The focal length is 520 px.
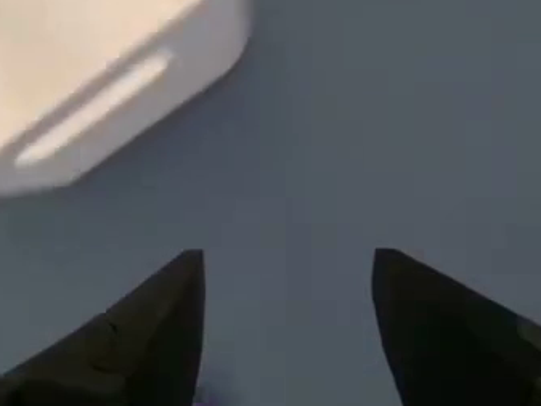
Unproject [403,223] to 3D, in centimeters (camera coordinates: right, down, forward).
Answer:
(4.9, 0.8, 19.7)

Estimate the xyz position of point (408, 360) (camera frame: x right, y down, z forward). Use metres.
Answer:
(0.023, 0.027, 0.091)

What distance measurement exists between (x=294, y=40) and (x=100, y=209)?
0.10m

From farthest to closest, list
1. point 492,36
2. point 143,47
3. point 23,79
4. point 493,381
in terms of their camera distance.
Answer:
point 23,79 > point 492,36 > point 143,47 > point 493,381

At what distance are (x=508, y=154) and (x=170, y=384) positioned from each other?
6.32 inches

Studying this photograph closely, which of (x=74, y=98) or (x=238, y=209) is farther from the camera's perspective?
(x=238, y=209)

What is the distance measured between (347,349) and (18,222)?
0.15m

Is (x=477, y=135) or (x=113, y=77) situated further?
(x=477, y=135)

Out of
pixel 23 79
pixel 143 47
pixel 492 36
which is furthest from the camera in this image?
pixel 23 79

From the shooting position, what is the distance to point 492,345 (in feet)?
0.22

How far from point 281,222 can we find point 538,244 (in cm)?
9.2

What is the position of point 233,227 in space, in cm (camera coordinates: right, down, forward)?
(-1.5, 0.9, 20.6)

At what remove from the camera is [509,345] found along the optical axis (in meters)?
0.07

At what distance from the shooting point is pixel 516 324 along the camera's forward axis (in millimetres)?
74

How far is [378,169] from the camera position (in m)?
0.20

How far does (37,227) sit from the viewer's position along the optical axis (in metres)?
0.22

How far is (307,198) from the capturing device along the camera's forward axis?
0.663 ft

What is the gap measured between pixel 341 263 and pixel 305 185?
33 millimetres

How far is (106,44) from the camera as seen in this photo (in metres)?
0.21

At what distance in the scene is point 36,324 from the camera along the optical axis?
217 mm

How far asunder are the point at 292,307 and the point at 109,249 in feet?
0.26

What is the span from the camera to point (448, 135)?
0.20 m

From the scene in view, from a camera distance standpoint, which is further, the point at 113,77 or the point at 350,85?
the point at 350,85
